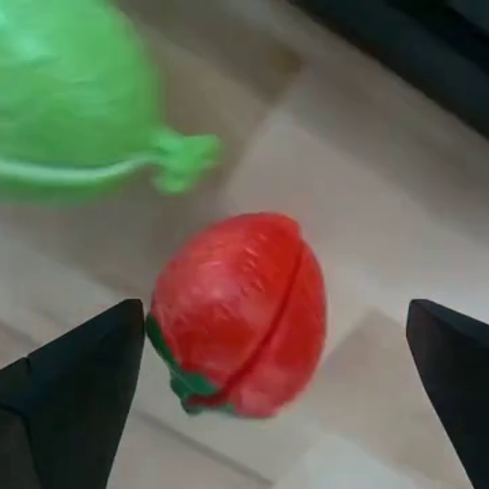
the short stem left or right of hand - Left.
required vertical gripper shift to the short stem, wrist frame - Up: 0.038 meters.
end effector lateral offset to the small red toy strawberry - Left: 0.012 meters.
lens-to-small red toy strawberry distance - 0.091 meters.
required vertical gripper shift to the small red toy strawberry, wrist frame - Up: 0.010 meters.
the short stem depth along approach from fingertips - 0.007 meters.
